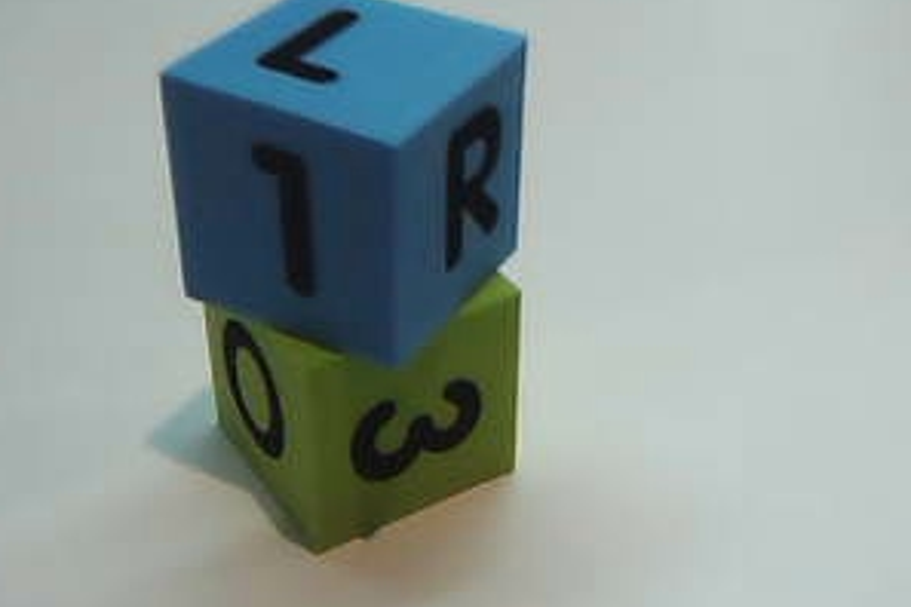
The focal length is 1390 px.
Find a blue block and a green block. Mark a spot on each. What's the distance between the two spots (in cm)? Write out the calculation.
Blue block: pixel (345, 130), depth ≈ 23.8 cm
Green block: pixel (357, 442), depth ≈ 28.1 cm
Gap in the image plane ≈ 5.8 cm
Depth gap = 28.1 - 23.8 = 4.3 cm
Straight-line distance = sqrt(gap in the image plane^2 + depth gap^2) = sqrt(5.8^2 + 4.3^2) = 7.2 cm
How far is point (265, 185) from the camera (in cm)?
25.3
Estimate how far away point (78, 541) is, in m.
0.292
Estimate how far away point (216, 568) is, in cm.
28.7
